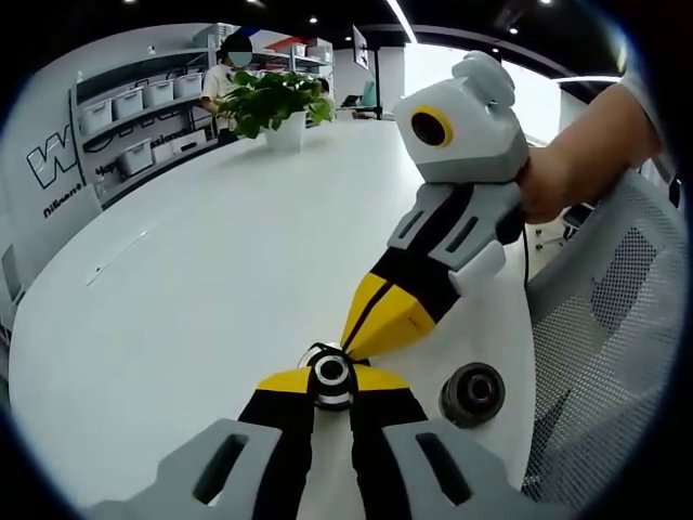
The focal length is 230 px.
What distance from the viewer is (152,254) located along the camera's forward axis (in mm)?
261

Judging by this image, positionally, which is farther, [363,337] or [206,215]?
[206,215]

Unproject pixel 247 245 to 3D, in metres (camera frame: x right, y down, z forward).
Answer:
(-0.116, -0.025, 0.260)

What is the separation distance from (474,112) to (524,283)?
0.20 metres

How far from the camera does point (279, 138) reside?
24.98 inches

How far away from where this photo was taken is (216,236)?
0.28 metres

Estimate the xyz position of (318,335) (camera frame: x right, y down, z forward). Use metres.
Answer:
(-0.019, 0.052, 0.167)

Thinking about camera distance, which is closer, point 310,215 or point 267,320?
point 267,320

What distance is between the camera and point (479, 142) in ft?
0.30

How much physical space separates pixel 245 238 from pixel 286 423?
248mm

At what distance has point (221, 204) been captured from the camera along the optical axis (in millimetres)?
365

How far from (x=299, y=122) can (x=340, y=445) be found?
2.567 ft

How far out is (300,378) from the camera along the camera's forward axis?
9.7 cm

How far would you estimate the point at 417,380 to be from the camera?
0.14 m

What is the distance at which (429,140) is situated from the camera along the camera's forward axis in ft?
0.38

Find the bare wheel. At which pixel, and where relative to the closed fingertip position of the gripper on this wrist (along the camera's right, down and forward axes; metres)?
(471, 393), offset (0.072, 0.017, -0.009)

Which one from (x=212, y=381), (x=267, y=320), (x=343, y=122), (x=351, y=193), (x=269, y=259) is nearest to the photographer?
(x=212, y=381)

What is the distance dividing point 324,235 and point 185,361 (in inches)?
7.81
